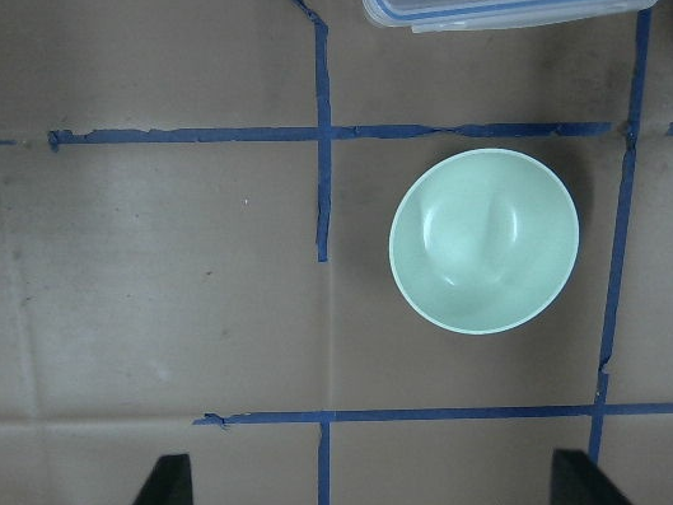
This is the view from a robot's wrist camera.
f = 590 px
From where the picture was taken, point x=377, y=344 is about 0.489 metres away.
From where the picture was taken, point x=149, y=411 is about 0.496 metres away.
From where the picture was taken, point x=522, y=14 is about 0.359 metres away.
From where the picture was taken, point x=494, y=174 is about 0.440 metres away.
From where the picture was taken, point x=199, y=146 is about 0.443 metres away.
